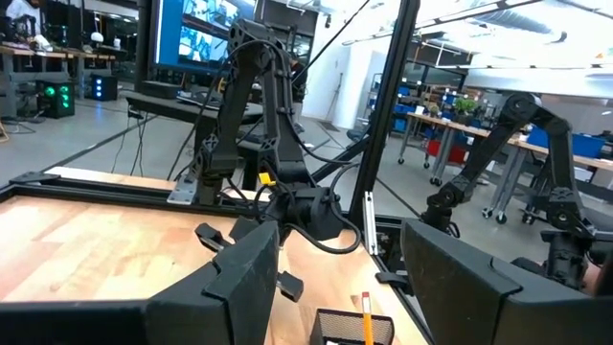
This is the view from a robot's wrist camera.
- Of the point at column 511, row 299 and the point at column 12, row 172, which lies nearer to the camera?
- The point at column 511, row 299.
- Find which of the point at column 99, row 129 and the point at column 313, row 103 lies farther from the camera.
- The point at column 313, row 103.
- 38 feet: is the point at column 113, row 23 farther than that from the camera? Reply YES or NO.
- NO.
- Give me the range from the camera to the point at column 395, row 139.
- 19.8 feet.
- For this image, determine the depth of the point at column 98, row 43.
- 16.9 feet.
